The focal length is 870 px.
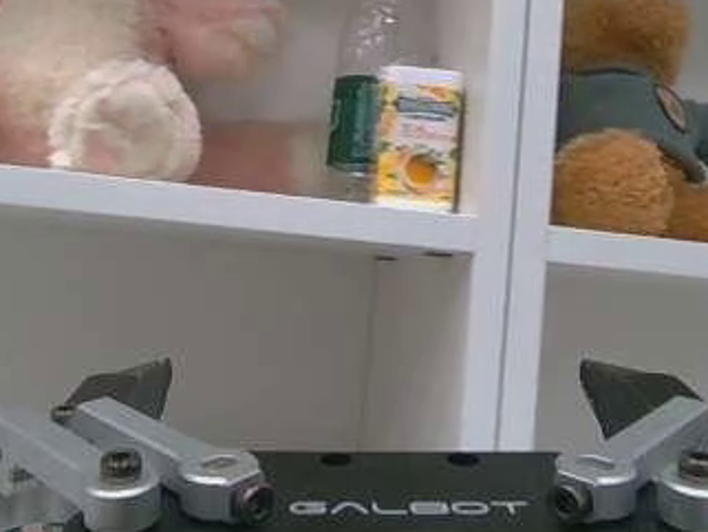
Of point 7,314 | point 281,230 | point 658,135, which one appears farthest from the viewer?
point 7,314

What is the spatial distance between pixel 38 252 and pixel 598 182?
0.39 m

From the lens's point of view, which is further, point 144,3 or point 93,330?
point 93,330

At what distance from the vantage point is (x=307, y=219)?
41.2 cm

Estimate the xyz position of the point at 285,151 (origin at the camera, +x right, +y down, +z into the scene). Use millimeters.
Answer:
(-47, -80, 591)

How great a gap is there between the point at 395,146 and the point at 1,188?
0.20 meters

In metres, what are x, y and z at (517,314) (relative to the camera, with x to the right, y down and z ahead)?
(0.080, 0.023, 0.432)

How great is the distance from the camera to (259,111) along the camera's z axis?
0.64 m

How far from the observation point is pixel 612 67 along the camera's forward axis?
58.8 centimetres

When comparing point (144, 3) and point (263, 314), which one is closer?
point (144, 3)

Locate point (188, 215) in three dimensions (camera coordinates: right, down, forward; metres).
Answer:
(-0.077, -0.024, 0.402)

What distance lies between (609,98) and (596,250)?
17.3 cm

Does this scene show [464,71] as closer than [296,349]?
Yes

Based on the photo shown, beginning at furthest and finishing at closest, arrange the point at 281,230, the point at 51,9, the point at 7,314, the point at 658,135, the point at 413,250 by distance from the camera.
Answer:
the point at 7,314, the point at 658,135, the point at 51,9, the point at 413,250, the point at 281,230

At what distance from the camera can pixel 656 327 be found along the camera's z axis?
0.70m

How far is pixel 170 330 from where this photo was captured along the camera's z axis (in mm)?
632

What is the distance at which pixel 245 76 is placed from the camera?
1.735 feet

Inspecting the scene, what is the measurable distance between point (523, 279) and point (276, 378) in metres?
0.27

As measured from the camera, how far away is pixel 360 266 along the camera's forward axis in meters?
0.66

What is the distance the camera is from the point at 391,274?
611mm

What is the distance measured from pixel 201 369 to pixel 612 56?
36.8 cm

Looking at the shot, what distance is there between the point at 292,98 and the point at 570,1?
21.5cm

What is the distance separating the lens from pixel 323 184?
1.793ft
